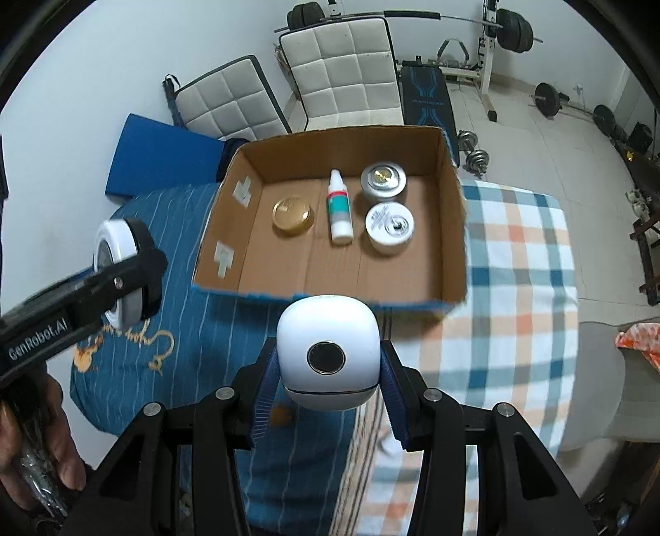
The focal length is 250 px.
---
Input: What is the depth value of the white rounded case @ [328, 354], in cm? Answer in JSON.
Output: {"value_cm": 10.3}
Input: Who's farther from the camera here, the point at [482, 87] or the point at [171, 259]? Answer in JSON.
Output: {"value": "point at [482, 87]"}
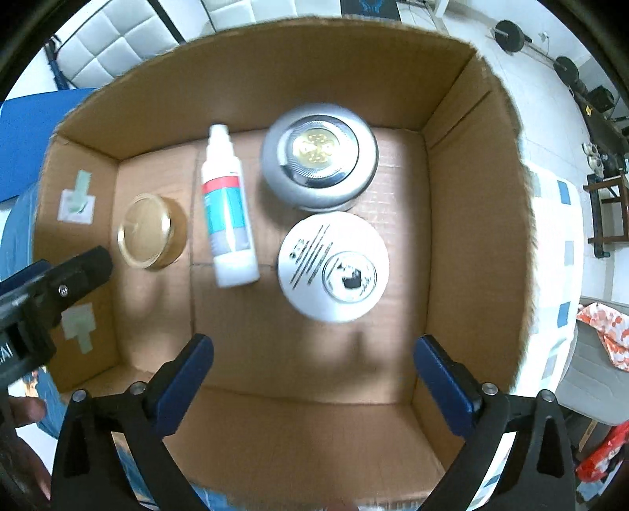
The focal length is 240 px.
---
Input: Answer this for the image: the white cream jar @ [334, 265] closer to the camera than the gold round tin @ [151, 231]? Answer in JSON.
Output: {"value": true}
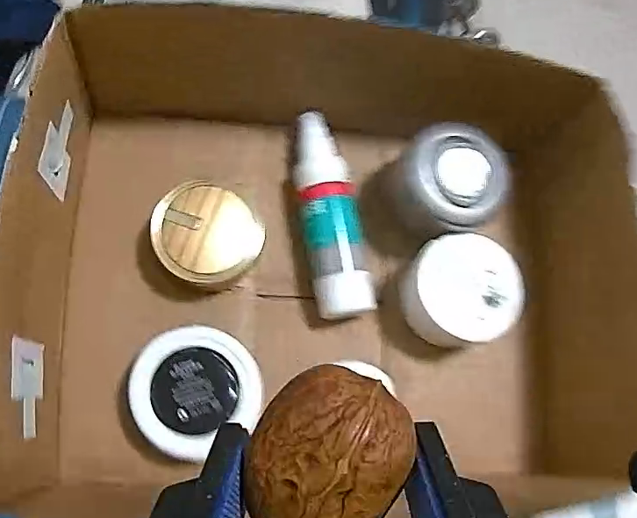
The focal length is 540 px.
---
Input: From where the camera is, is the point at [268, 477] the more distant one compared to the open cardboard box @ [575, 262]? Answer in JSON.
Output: {"value": false}
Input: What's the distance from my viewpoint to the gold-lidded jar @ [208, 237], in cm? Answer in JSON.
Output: {"value_cm": 30.4}
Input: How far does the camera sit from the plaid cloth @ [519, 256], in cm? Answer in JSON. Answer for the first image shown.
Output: {"value_cm": 31.4}
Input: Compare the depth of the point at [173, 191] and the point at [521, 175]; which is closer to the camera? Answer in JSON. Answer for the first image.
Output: {"value": "point at [173, 191]"}
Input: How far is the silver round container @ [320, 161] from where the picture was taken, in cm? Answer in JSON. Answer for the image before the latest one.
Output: {"value_cm": 12.5}
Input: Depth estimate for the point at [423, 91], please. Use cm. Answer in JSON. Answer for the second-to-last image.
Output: {"value_cm": 11.8}
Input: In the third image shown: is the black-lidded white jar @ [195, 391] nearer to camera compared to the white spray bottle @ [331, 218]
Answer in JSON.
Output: {"value": true}
